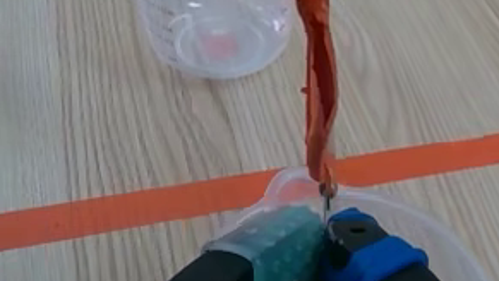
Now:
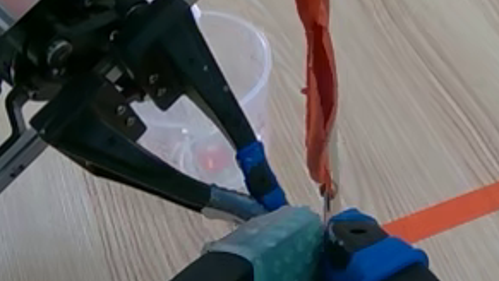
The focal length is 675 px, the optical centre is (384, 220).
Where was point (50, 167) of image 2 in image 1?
[20, 18]
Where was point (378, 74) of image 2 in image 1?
out of view
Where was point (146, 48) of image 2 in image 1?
out of view
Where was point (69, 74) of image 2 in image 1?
out of view
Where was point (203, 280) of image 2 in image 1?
on the gripper
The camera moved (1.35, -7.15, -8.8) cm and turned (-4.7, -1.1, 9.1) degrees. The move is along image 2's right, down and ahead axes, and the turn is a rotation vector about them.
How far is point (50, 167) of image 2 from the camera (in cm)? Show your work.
Same point in image 1: (20, 18)
Lens distortion: too large to triangulate
Depth ~ 44.5 cm
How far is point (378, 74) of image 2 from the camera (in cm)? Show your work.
Same point in image 1: out of view, so can't triangulate
Depth ~ 49.9 cm
